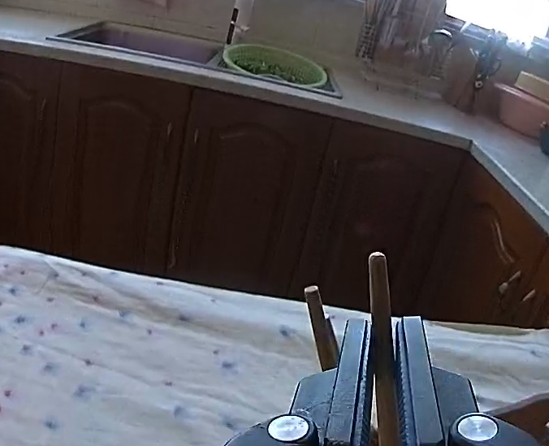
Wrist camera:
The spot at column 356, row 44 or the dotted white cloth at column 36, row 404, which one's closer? dotted white cloth at column 36, row 404
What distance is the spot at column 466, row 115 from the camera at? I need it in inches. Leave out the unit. 57.1
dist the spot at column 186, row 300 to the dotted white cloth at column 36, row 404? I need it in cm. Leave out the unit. 18.4
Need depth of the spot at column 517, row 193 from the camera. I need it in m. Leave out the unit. 0.912
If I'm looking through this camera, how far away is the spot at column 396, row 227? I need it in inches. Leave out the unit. 51.1
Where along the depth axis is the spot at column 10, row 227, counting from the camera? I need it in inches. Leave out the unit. 51.9
